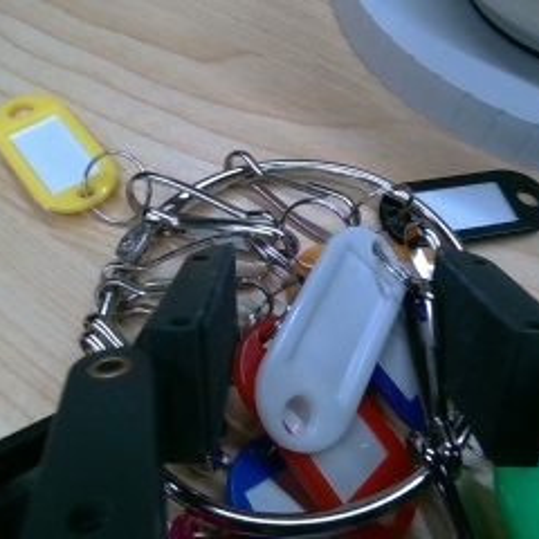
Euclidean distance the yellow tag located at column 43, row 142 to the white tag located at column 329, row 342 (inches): 3.8
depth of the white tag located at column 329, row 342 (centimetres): 9.2
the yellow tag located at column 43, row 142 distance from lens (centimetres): 13.1
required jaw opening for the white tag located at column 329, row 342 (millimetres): 19
